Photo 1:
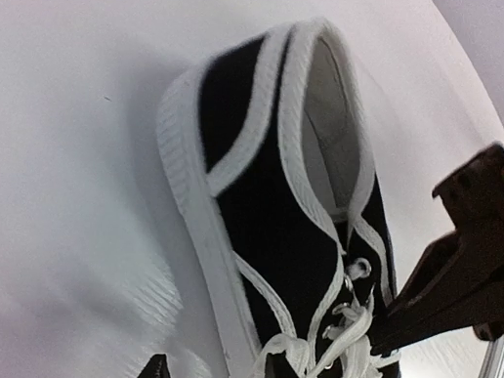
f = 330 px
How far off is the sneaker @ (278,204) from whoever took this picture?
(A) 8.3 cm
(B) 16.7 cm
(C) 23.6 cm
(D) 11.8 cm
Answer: D
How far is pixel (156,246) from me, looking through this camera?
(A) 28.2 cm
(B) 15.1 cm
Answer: B
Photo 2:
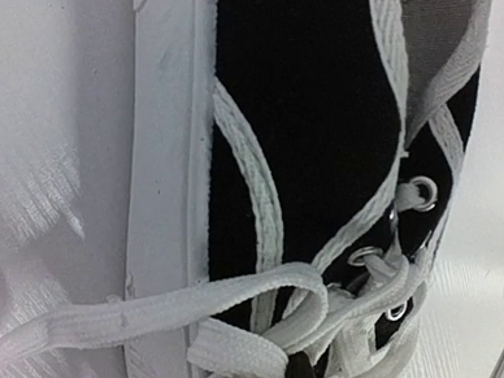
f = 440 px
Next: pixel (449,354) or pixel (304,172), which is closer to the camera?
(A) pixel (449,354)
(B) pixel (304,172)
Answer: B
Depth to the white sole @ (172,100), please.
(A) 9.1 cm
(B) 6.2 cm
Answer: A
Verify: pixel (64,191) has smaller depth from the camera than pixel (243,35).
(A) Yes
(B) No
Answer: B
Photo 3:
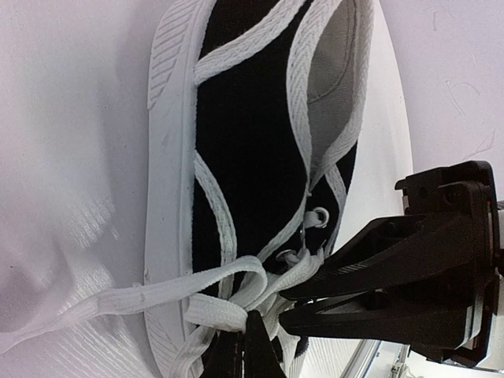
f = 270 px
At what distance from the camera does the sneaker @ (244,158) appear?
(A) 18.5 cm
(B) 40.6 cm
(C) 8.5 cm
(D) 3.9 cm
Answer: C
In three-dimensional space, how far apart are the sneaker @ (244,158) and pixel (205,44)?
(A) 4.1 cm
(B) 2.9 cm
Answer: A
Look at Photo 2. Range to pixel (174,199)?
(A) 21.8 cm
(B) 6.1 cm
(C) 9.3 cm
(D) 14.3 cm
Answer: C
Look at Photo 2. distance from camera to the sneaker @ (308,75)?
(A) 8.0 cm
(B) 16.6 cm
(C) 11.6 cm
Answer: A
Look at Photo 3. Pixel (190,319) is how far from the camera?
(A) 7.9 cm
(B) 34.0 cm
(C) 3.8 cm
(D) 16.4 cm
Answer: A
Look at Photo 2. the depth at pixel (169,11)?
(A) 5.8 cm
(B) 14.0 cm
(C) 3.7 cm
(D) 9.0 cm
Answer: D
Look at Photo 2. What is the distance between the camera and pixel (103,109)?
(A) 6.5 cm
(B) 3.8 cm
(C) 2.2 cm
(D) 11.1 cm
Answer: D
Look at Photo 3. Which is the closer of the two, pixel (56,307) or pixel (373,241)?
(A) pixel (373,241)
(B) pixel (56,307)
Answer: B
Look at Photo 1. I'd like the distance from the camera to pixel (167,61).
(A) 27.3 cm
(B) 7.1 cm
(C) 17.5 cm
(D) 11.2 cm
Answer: C
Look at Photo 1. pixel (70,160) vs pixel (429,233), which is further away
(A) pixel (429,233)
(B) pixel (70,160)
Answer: A
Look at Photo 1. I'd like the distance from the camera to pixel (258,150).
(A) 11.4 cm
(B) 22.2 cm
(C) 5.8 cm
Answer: A
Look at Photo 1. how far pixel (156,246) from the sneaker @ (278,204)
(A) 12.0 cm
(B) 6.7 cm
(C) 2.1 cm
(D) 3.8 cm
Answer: B
